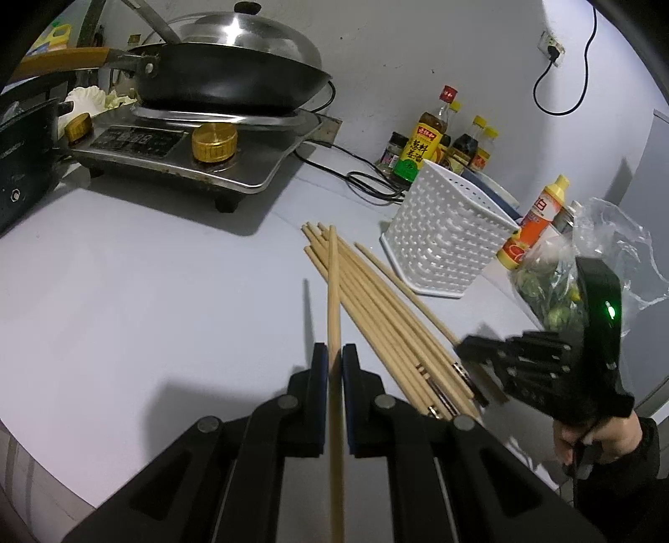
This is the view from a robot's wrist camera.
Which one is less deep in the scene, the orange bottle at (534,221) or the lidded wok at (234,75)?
lidded wok

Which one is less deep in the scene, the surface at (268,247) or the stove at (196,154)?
stove at (196,154)

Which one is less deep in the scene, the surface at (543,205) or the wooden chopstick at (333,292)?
wooden chopstick at (333,292)

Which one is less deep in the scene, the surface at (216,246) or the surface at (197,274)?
surface at (197,274)

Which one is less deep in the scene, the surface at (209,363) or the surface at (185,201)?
surface at (209,363)

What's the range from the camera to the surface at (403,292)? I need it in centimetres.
25.8

